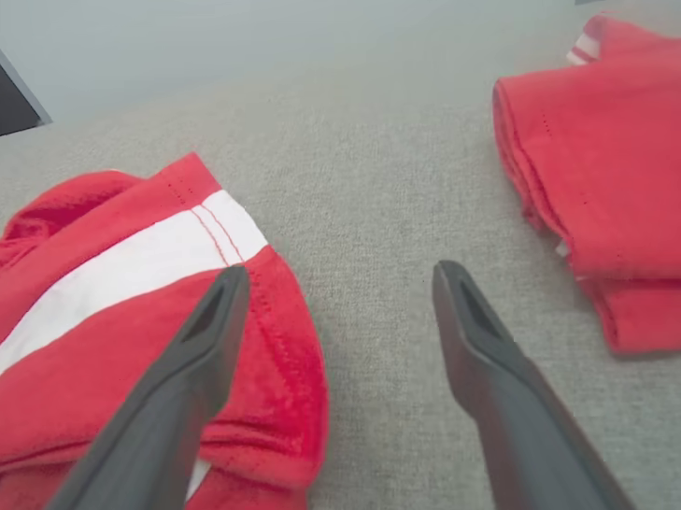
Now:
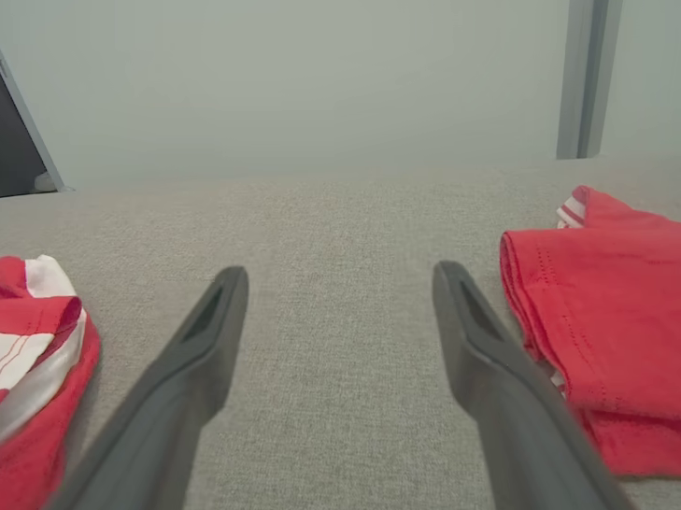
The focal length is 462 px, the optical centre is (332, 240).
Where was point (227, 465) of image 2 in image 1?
hidden
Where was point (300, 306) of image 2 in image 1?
[269, 206]
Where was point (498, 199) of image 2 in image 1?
[498, 56]
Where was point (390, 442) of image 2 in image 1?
[367, 340]
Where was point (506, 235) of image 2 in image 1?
[499, 85]
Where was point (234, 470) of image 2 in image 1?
hidden
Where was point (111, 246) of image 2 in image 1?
[77, 171]
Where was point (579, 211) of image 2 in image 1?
[593, 50]
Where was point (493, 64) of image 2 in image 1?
out of view
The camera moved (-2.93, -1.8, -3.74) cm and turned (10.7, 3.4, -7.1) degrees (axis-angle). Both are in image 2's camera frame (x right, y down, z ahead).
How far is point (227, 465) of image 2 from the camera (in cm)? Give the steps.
Same point in image 1: hidden, so can't triangulate
Depth by eye ≈ 20.7 cm
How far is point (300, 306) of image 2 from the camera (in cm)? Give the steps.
Same point in image 1: (269, 206)
Lens distortion: small
Corrected for the turn = (269, 206) rotated by (-10.7, -3.4, 7.1) degrees = (240, 283)
Disparity in x = 240 - 300 = -60 px
Pixels from centre = 240 - 332 = -92 px
Depth = (focal length · move right - pixels from centre · move ahead) / disparity = (462 · (-2.93) - (-92) · (-3.74)) / (-60) = (-1353.66 - 344.08) / (-60) = -1697.74 / (-60) = 28.3 cm
